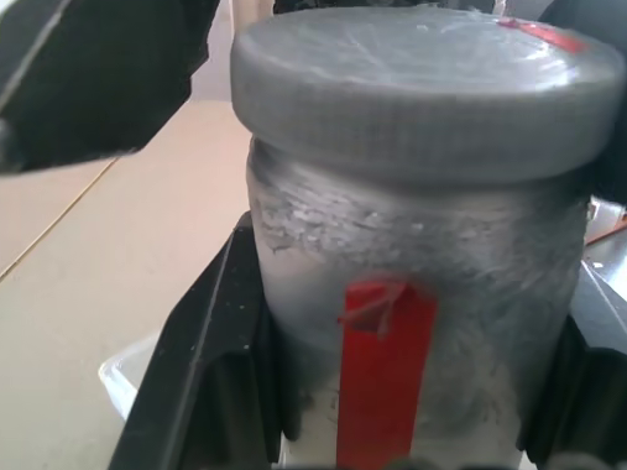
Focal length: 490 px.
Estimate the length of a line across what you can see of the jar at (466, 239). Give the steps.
Physical span ~ 4.0 cm
Edge pixels: (255, 231), (582, 244)
Apparent span = sqrt((582 - 255)**2 + (244 - 231)**2) = 327 px
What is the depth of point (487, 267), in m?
0.055
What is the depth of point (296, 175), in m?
0.056
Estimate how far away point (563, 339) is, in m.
0.063
